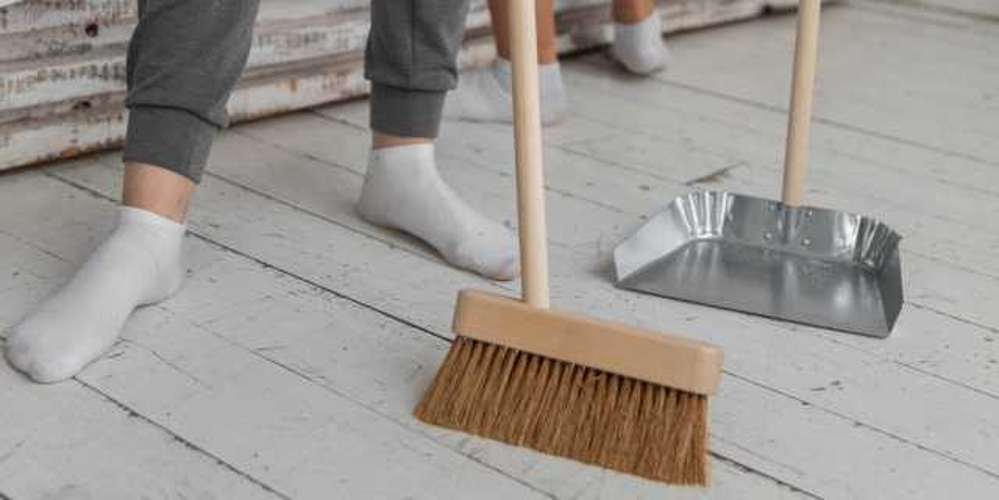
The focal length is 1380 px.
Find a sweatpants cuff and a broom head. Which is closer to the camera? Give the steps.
Sweatpants cuff: at (169, 139), depth ≈ 150.7 cm
Broom head: at (576, 386), depth ≈ 133.3 cm
Compare the depths: 133.3 < 150.7
Answer: broom head
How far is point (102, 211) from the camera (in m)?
1.803
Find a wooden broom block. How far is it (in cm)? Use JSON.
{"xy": [589, 342], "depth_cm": 131.2}
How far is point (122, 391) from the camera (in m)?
1.400
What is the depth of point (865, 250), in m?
1.774
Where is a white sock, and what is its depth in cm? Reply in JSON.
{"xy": [100, 297], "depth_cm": 146.1}
